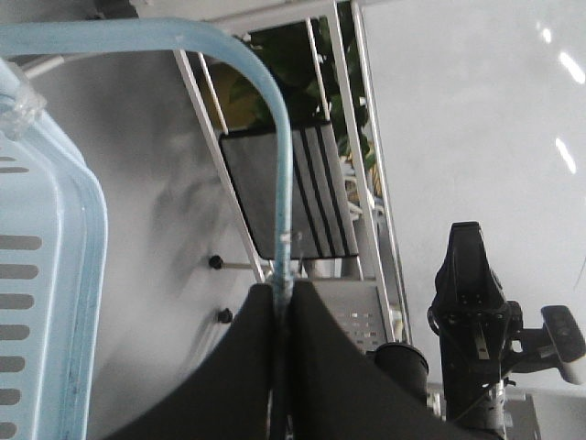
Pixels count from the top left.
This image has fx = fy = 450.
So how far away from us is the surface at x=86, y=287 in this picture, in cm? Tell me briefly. In this image, the depth of the surface at x=86, y=287 is roughly 27 centimeters.
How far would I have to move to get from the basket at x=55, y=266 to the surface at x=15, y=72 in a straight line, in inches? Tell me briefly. distance from the basket at x=55, y=266 to the surface at x=15, y=72 is roughly 5 inches
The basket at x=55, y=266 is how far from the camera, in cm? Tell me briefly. From where the picture was taken, the basket at x=55, y=266 is about 26 centimeters away.
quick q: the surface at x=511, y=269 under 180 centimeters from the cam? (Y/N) Y
